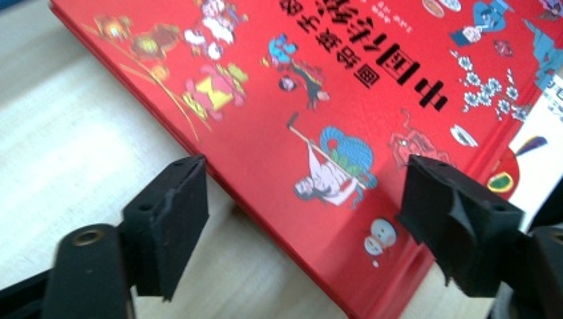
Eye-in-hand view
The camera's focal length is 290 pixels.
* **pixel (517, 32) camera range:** 147 mm
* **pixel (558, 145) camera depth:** 142 mm
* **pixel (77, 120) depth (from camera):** 121 mm
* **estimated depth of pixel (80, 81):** 127 mm
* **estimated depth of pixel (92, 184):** 113 mm
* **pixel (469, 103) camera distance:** 126 mm
